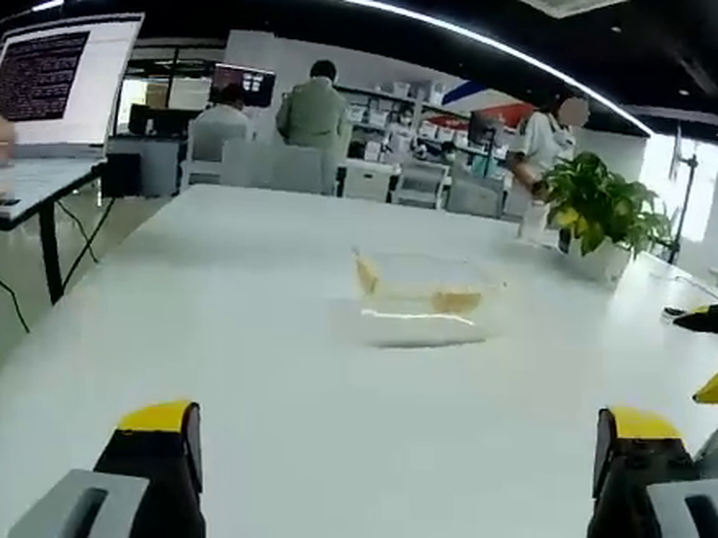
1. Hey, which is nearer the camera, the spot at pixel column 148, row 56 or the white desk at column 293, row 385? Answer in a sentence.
The white desk at column 293, row 385 is in front.
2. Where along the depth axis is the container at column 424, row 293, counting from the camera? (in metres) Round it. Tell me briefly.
Estimated at 0.37 metres.
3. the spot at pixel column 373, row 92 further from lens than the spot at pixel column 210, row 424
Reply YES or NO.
YES
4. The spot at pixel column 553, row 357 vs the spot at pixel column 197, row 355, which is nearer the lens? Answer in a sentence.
The spot at pixel column 197, row 355 is nearer.
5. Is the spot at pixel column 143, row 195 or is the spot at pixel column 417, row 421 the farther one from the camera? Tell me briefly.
Probably the spot at pixel column 143, row 195.
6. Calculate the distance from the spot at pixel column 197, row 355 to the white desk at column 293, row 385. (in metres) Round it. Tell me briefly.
approx 0.10 metres
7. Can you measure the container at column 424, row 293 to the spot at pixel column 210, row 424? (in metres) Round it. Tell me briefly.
Estimated: 0.25 metres.
